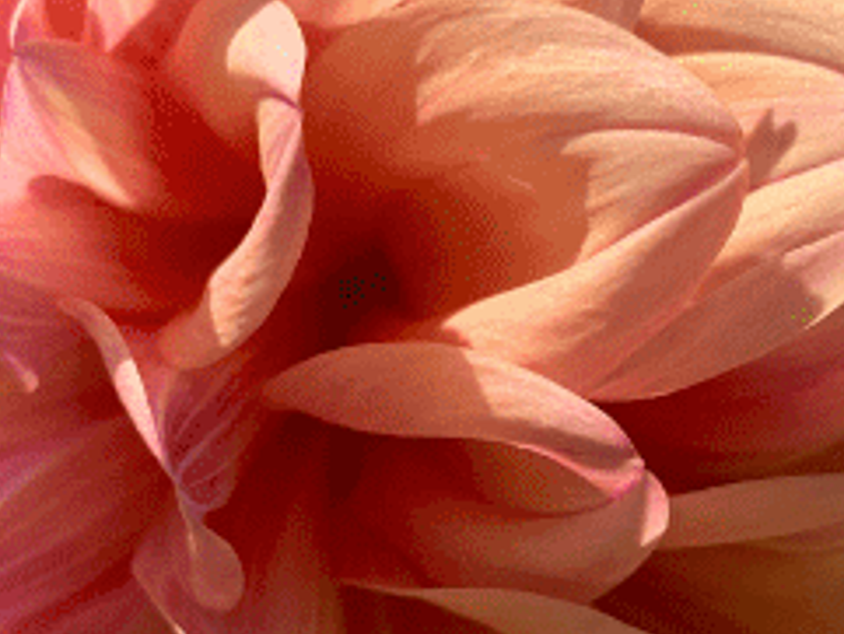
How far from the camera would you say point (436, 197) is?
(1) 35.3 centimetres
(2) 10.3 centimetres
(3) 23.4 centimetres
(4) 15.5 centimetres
3
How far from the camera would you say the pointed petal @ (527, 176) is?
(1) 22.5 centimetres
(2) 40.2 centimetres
1
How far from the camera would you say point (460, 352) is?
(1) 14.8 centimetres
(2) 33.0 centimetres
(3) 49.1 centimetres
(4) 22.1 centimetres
4
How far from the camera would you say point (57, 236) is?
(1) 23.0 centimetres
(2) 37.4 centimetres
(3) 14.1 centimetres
1
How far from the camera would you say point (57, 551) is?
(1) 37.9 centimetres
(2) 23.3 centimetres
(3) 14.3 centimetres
2
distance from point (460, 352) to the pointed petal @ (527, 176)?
1.5 centimetres.
